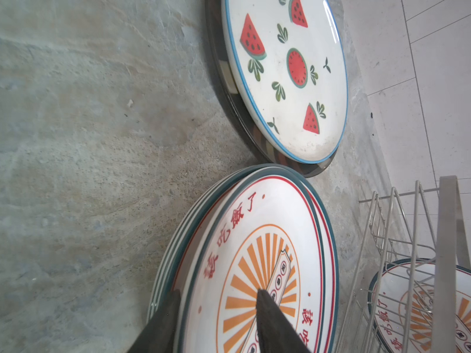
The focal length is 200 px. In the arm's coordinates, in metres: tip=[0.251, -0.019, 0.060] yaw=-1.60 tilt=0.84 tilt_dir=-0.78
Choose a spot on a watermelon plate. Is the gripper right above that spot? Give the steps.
Watermelon plate: pixel (288, 76)
Going straight down, the gripper lands at: (198, 291)
Offset right in the image ≈ 0.116 m
Offset up in the image ≈ 0.172 m
Image right, in the arm's axes = (cos(yaw), sin(yaw)) = (cos(-1.60), sin(-1.60)) = (-0.029, -1.000)
Image up, in the arm's axes = (-sin(yaw), cos(yaw)) = (1.000, -0.029)
Move = offset right * image right + offset up * image up = 0.116 * (-0.029, -1.000) + 0.172 * (1.000, -0.029) = (0.169, -0.121) m
Goal = tip + move = (0.251, -0.019) + (0.169, -0.121) = (0.420, -0.140) m
Length of the move = sqrt(0.169^2 + (-0.121)^2) = 0.208 m
Lined up (within 0.02 m)? 0.208 >= 0.02, so no
